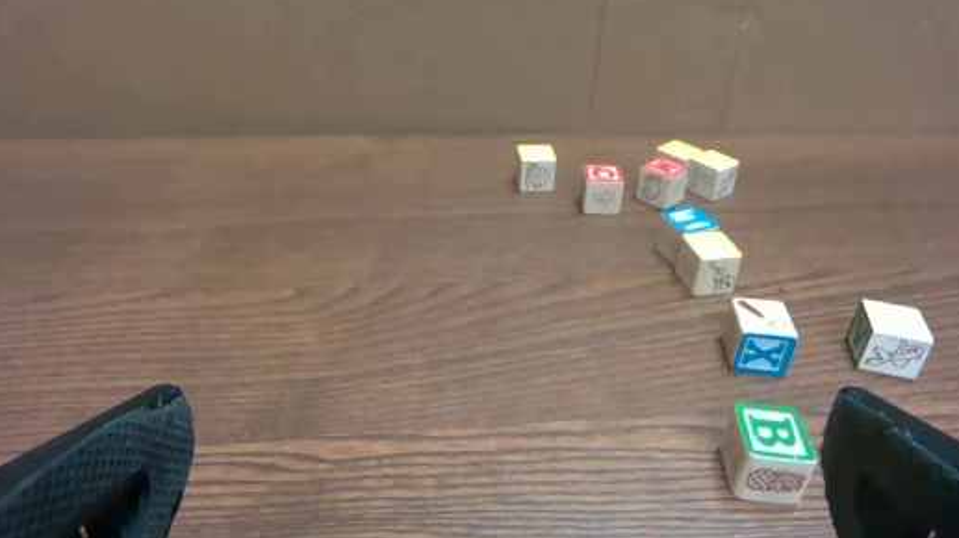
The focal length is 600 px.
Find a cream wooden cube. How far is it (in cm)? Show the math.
Location: (709, 255)
Opposite edges: (676, 264), (739, 264)
Apparent size = 739 − 676 = 63 px
Physical size ≈ 4.0 cm
Distance from the camera = focal length × physical size ÷ apparent size = 600 × 4.0 ÷ 63 = 38.1 cm
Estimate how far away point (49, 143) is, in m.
0.58
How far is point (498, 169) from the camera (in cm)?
55.2
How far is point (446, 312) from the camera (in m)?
0.38
